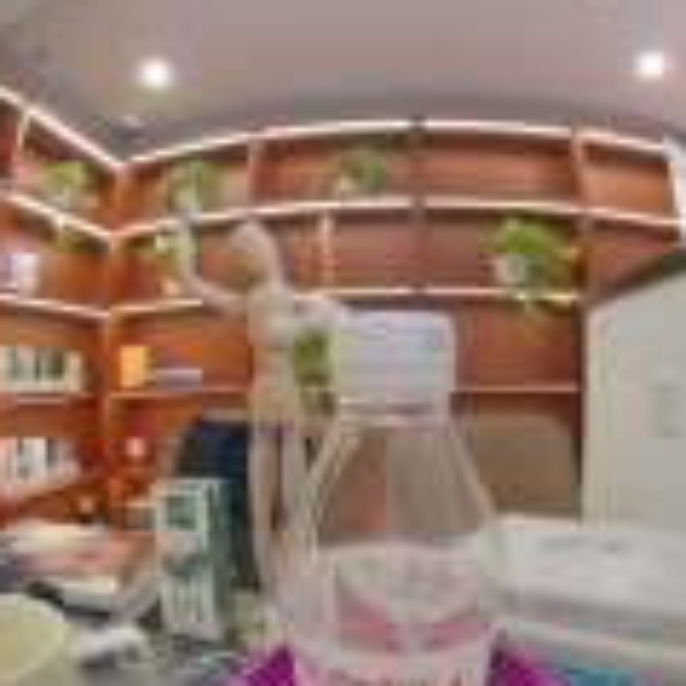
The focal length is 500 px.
For pixel 308,37 versus pixel 118,268, the deeper object is pixel 118,268.
Pixel 118,268 and pixel 193,527 are 8.2 ft apart.
Measured point to point, pixel 72,314 and pixel 377,221 are 5.4 ft apart.
distance from pixel 314,175 to pixel 308,37 is roughly 2.6 ft
